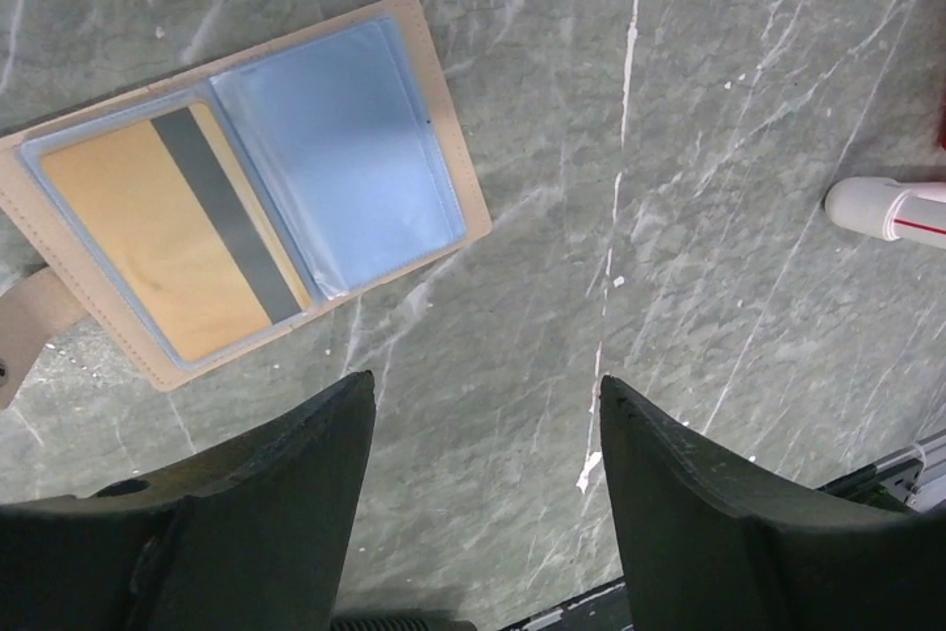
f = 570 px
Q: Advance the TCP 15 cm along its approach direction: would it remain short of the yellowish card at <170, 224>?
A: no
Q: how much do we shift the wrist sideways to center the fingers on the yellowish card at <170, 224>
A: left: 11.7 cm
